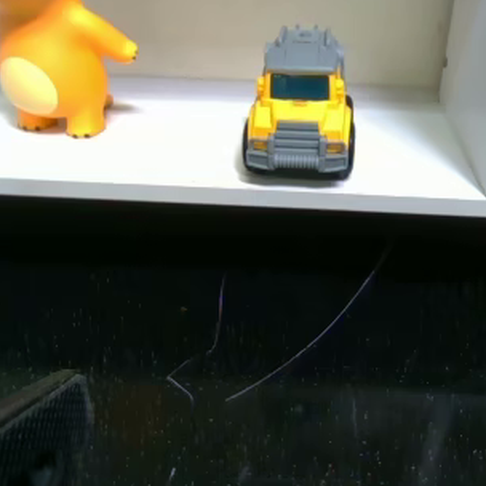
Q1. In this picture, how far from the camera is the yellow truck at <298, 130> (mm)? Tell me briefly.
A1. From the lens, the yellow truck at <298, 130> is about 271 millimeters away.

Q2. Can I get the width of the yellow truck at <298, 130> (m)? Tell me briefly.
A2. To fit around the yellow truck at <298, 130>, the fingers should spread 0.053 meters.

